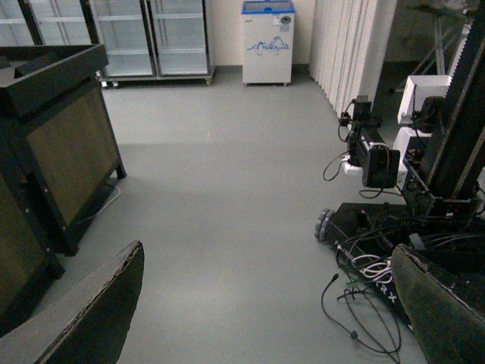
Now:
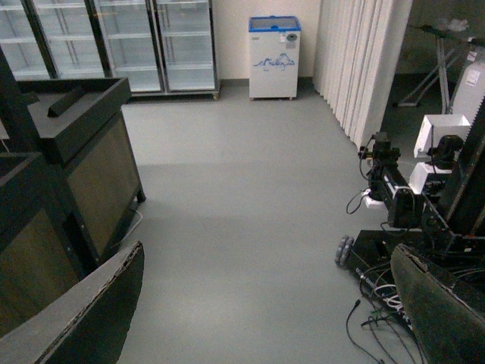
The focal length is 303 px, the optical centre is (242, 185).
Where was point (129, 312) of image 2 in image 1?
on the gripper
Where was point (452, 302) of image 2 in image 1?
on the gripper
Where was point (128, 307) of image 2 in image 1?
on the gripper
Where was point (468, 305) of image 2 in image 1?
on the gripper
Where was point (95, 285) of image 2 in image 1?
on the gripper
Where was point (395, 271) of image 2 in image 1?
on the gripper
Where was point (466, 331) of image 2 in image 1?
on the gripper
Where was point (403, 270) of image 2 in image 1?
on the gripper
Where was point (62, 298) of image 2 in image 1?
on the gripper
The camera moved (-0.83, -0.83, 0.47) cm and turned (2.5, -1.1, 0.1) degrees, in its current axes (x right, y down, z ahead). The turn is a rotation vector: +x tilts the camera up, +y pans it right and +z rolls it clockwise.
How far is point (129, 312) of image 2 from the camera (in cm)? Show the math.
Match in image 1: it moves with the camera, so can't triangulate
Depth by eye ≈ 8.9 cm
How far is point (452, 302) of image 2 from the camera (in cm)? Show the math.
Match in image 1: it moves with the camera, so can't triangulate
Depth by eye ≈ 7.5 cm
